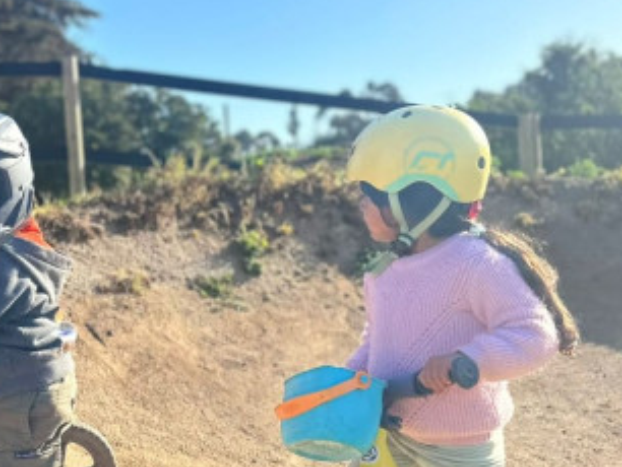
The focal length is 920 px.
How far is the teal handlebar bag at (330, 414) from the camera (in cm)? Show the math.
Edge pixels: (275, 410), (383, 410)
Real size ≈ 33.1 cm
Size in the image = 383 - 275 = 108 px
Distance from the camera = focal length × real size / size in the image = 920 × 33.1 / 108 = 282.0 cm
